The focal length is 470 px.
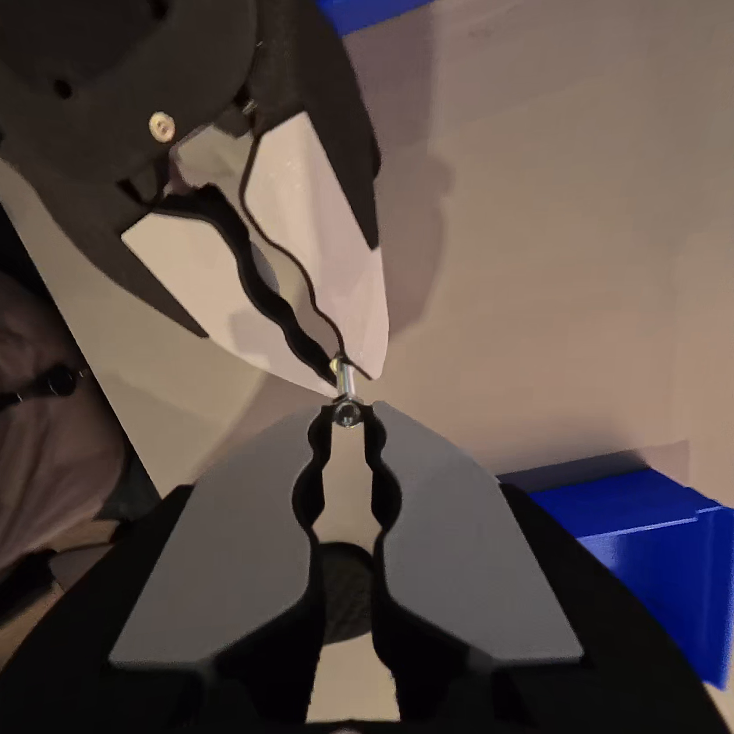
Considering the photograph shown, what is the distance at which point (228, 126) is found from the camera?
0.130 metres

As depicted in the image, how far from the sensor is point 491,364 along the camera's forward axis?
1.460ft

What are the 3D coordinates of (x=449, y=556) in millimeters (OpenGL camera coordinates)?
(14, -33, -76)

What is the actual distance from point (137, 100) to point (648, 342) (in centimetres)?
45.1

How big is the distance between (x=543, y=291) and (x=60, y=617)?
1.409ft

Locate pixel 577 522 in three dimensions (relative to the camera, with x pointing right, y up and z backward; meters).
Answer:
(0.184, -0.142, -0.399)

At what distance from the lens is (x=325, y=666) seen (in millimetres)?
528

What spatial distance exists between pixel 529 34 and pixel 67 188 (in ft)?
1.211

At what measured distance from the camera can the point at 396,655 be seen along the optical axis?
0.068 metres

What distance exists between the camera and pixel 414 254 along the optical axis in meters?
0.419

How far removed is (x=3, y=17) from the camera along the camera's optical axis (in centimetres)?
11.4

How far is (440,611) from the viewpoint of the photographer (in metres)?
0.066

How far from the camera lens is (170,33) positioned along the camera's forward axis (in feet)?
0.382

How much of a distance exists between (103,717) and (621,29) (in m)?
0.487

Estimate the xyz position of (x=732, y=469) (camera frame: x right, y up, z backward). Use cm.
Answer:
(37.4, -11.2, -48.0)

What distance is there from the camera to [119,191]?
0.452ft
